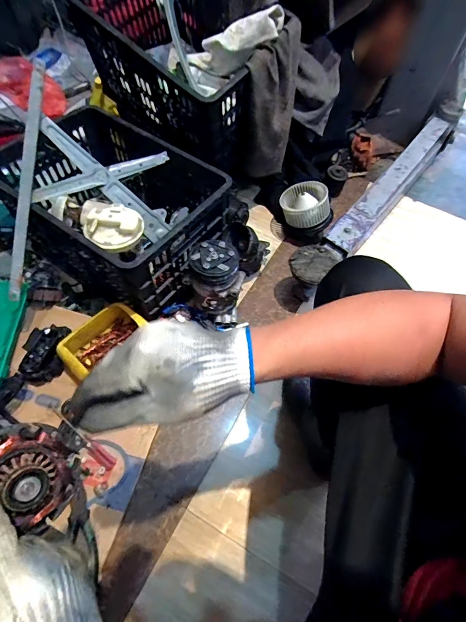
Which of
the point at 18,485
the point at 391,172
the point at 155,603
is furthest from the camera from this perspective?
the point at 391,172

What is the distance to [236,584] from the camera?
0.643 m

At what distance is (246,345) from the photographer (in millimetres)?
287

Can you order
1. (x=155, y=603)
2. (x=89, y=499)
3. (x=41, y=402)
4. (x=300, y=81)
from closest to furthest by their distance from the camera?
(x=155, y=603) < (x=89, y=499) < (x=41, y=402) < (x=300, y=81)

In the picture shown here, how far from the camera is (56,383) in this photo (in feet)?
2.701

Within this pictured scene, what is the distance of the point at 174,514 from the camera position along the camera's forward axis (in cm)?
70.3

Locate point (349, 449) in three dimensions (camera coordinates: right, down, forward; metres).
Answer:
(0.133, 0.155, 0.379)

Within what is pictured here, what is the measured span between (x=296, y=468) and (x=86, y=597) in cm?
56.7

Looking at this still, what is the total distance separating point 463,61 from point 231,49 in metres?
2.165

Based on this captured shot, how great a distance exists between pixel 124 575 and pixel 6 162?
0.936 meters

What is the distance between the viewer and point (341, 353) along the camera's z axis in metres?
0.300

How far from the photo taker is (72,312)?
89.1cm

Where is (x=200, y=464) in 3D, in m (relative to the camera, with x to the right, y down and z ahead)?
(-0.065, 0.326, 0.749)

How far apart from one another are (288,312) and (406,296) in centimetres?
61.3

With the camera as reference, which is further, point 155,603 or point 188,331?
point 155,603

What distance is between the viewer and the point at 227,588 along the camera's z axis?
0.642m

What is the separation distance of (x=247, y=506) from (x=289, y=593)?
0.157m

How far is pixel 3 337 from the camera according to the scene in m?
0.819

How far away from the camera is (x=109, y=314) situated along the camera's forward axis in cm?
81.8

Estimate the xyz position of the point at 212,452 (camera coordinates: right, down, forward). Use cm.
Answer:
(-4.0, 30.7, 76.0)

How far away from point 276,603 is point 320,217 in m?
0.925

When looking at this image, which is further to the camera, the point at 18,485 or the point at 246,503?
the point at 246,503
